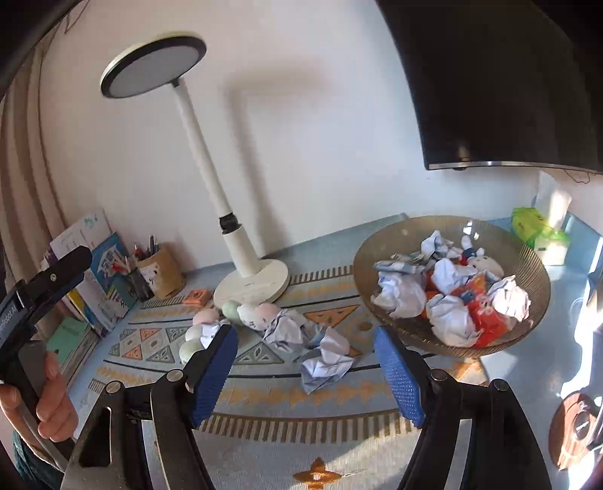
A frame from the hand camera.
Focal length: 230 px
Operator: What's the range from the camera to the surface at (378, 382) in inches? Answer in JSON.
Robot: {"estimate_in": 8.9}
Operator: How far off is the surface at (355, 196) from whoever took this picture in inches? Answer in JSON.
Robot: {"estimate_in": 17.1}
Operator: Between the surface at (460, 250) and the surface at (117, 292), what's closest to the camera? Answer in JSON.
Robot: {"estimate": "surface at (460, 250)"}
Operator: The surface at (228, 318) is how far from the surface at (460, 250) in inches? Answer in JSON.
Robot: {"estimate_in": 14.9}
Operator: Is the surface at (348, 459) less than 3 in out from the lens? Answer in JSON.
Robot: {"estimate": false}
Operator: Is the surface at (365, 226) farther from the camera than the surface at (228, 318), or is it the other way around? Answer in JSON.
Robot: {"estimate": "surface at (365, 226)"}
